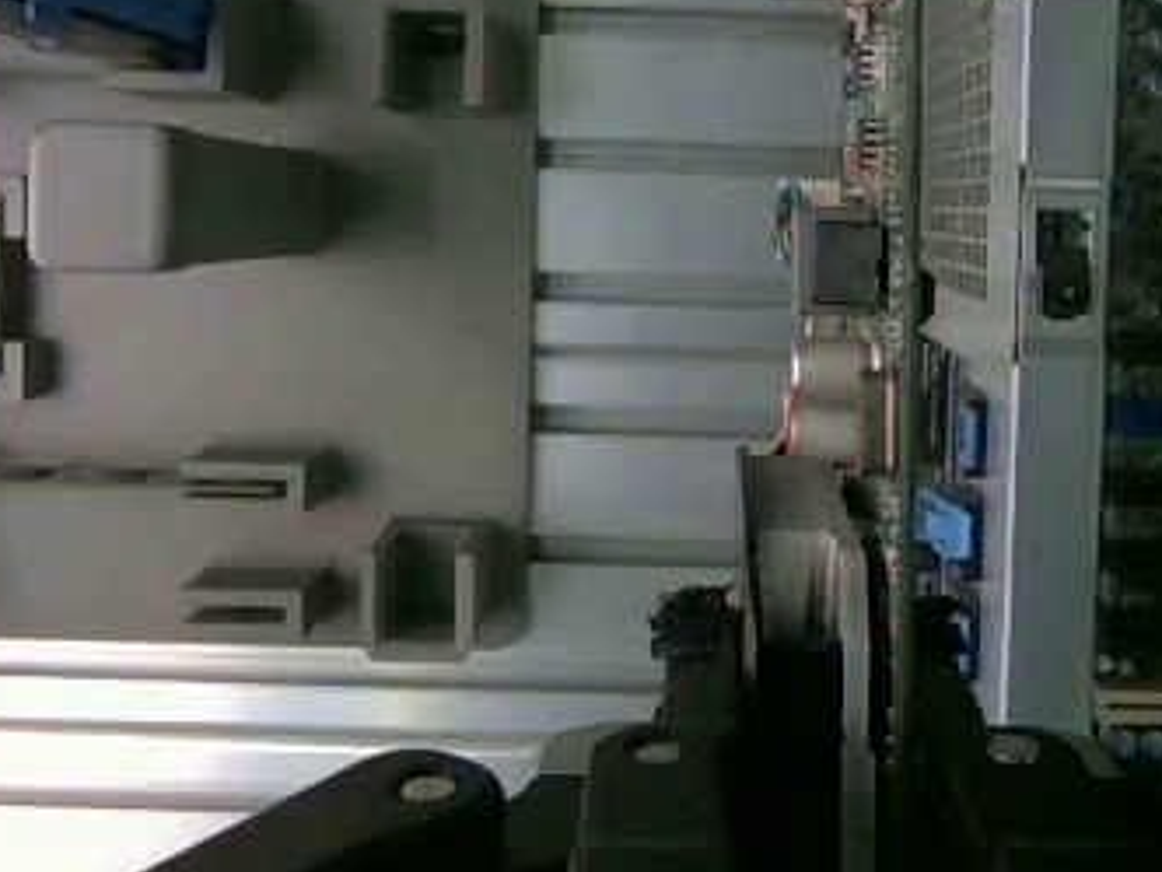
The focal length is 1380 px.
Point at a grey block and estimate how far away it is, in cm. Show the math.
Position in the image: (124, 197)
Edges: (178, 131), (178, 267)
Size in the image = 267 - 131 = 136 px
True size ≈ 2.7 cm
Distance from the camera = focal length * true size / size in the image = 1380 * 2.7 / 136 = 27.4 cm
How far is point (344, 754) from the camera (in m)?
0.42
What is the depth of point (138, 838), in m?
0.42
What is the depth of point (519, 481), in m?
0.41
